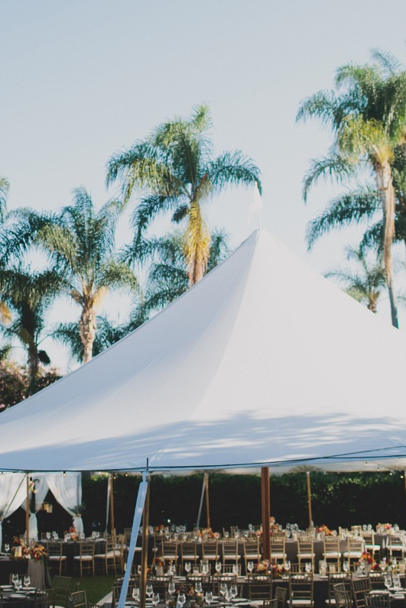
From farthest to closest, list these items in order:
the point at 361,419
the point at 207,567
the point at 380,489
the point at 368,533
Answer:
1. the point at 380,489
2. the point at 368,533
3. the point at 207,567
4. the point at 361,419

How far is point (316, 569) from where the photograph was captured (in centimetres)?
1662

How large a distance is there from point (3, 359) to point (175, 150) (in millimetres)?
13251

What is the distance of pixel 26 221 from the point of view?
85.8ft

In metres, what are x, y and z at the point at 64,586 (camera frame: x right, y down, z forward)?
(-1.94, 3.98, 12.07)

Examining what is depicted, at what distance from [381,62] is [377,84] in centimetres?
87

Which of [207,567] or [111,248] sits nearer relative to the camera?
[207,567]

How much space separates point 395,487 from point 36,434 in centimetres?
1471

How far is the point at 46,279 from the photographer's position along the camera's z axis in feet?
86.8

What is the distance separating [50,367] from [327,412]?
2783cm

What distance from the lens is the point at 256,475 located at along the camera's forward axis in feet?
78.8

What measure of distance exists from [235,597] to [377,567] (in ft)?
15.7

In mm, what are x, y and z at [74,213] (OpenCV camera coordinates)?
(-4057, -2877, 26615)

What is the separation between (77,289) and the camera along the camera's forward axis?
1054 inches

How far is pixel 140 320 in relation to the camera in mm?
30063

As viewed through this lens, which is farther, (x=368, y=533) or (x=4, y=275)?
(x=4, y=275)

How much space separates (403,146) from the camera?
2671 cm

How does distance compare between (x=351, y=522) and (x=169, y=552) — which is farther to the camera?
(x=351, y=522)

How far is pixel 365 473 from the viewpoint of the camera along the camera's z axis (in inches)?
936

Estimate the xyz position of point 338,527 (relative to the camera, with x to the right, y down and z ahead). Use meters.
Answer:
(3.67, 6.05, 22.84)

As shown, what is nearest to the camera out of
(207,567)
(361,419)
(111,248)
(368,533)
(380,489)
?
(361,419)

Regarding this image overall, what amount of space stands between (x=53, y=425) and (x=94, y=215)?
1713 cm

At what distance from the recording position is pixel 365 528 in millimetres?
21147
